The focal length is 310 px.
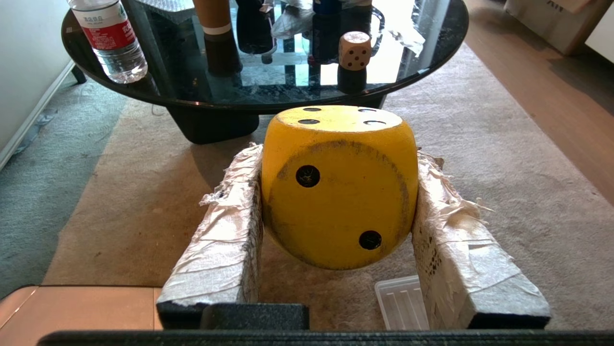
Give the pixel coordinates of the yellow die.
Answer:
(338, 187)

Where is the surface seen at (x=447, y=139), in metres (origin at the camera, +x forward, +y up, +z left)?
(1.043, 0.126, -0.473)

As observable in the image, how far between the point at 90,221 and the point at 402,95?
111.3 centimetres

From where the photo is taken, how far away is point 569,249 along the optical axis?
0.776 meters

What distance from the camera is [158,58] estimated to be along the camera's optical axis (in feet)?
1.850

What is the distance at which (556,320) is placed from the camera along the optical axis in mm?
665

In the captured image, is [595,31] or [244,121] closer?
[244,121]

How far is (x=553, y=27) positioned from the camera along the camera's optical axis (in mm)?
1455

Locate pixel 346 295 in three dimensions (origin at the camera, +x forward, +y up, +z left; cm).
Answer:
(70.6, -27.3, -8.8)

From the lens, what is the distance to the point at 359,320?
673mm

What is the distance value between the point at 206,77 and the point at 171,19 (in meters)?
0.254

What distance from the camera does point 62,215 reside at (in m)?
0.853

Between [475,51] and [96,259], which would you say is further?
[475,51]

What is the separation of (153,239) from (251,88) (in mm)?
528

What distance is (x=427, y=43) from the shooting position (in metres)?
0.610

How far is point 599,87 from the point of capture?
1.266 m

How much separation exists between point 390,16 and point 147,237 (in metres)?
0.811

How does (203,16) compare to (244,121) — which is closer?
(203,16)

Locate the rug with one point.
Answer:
[479,144]
